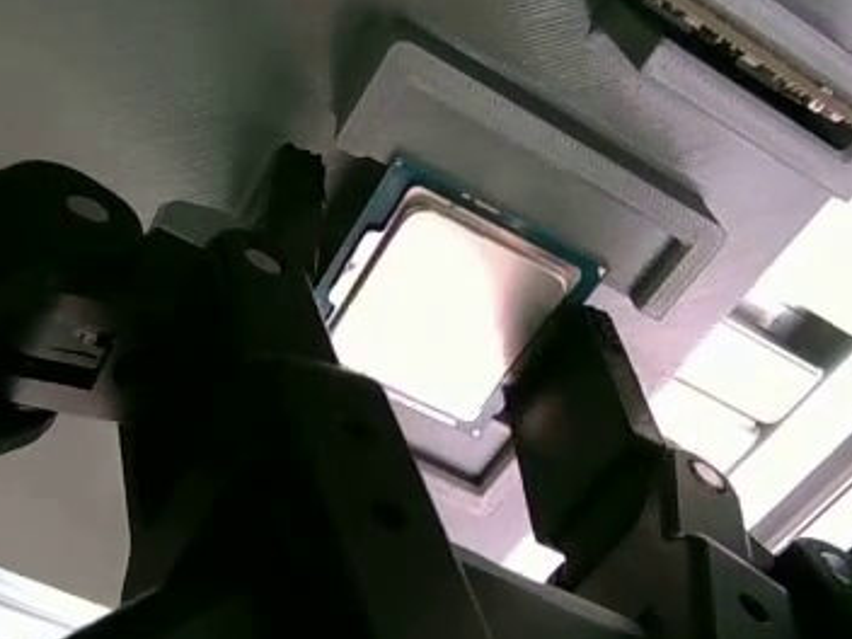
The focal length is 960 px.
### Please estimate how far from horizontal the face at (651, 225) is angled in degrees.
6 degrees

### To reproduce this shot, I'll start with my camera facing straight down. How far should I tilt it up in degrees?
33 degrees

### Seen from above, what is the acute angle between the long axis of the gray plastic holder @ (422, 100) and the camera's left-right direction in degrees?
32 degrees

